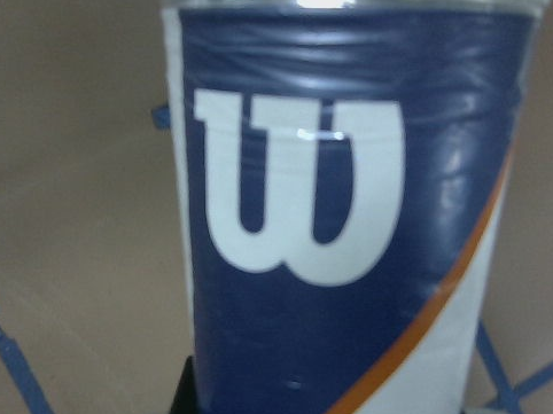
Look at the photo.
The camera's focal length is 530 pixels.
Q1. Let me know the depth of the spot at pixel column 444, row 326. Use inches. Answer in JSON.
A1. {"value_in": 4.7}

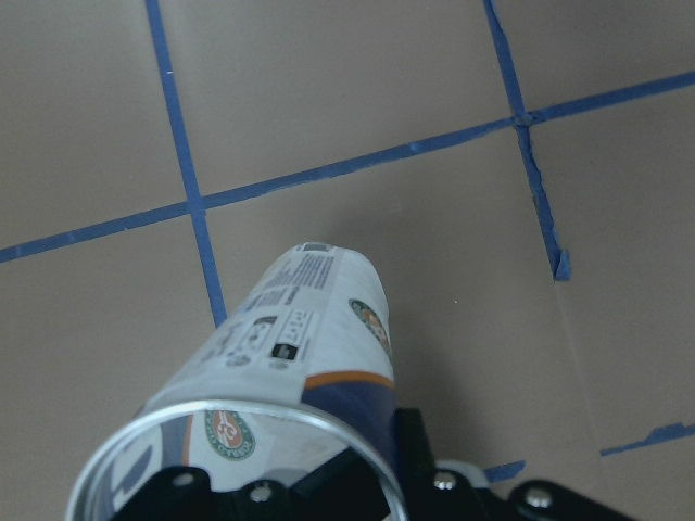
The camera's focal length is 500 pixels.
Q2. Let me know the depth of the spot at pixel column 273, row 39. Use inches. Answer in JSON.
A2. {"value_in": 14.7}

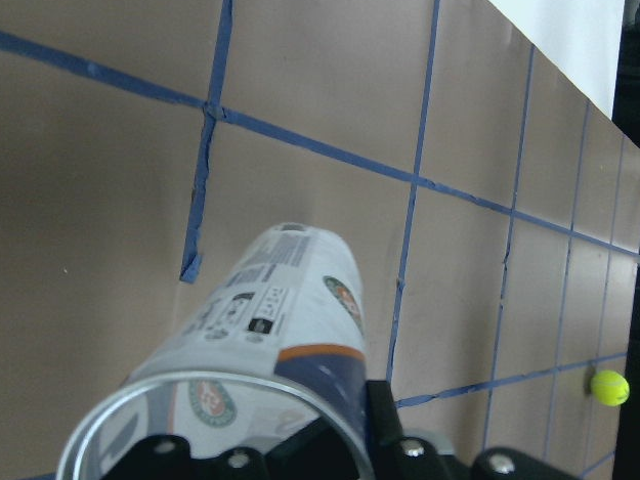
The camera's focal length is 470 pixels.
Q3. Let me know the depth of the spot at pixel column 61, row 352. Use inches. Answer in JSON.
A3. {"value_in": 10.8}

